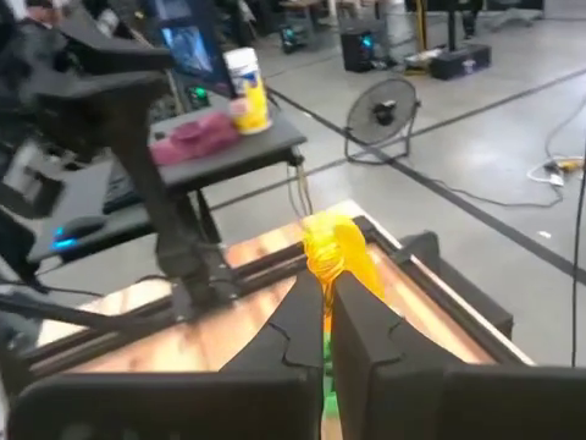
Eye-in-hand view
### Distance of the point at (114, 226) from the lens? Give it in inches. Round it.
41

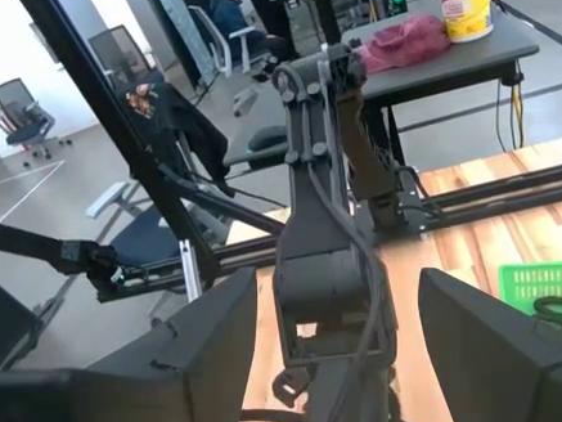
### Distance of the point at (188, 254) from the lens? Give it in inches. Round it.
31

